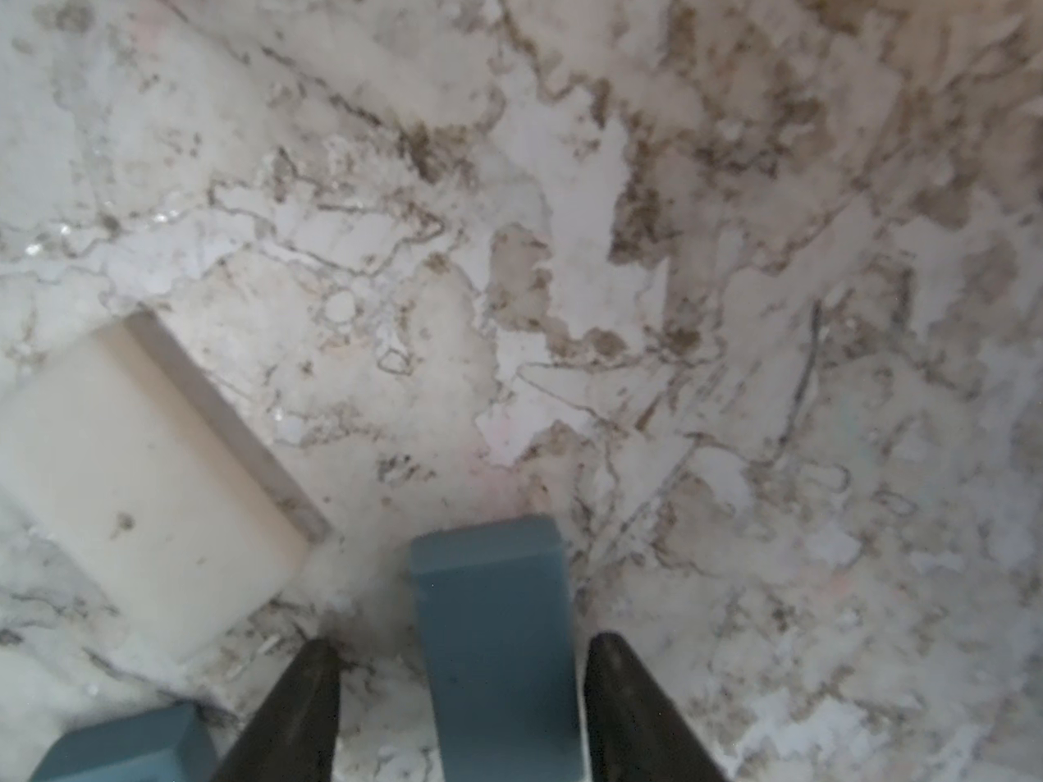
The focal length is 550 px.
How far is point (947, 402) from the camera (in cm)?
9.8
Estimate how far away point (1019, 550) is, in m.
0.106
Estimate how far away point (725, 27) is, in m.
0.081
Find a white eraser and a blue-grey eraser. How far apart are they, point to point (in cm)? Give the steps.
White eraser: pixel (98, 445), depth ≈ 7.7 cm
Blue-grey eraser: pixel (491, 592), depth ≈ 8.5 cm
Gap in the image plane ≈ 6.0 cm
Depth gap = 8.5 - 7.7 = 0.8 cm
Distance = √(gap in the image plane² + depth gap²) = √(6.0² + 0.8²) = 6.1 cm
